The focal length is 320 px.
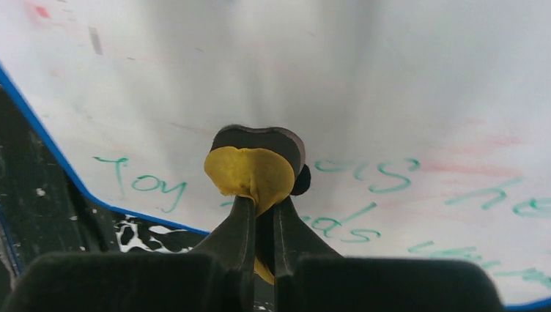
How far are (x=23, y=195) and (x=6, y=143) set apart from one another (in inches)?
1.62

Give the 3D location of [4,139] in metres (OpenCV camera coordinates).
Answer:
(-0.192, -0.012, 0.220)

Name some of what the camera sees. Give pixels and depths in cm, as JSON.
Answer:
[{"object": "yellow cloth", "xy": [251, 173], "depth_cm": 11.5}]

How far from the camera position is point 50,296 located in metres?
0.031

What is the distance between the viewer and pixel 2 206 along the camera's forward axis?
0.781ft

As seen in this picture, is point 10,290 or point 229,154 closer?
point 229,154

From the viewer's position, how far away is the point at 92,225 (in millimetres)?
239

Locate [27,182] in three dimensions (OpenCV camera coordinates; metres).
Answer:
(-0.183, 0.019, 0.229)

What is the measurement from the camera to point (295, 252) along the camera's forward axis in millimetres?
78

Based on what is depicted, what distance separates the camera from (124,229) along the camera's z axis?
231 millimetres

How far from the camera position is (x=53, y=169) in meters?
0.224

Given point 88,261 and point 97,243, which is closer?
point 88,261

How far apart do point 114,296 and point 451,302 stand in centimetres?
3.4

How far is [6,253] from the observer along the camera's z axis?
0.248m

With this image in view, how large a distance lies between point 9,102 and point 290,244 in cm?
23.2

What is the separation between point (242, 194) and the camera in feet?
0.395

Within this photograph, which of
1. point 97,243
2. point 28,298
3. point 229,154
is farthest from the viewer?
point 97,243
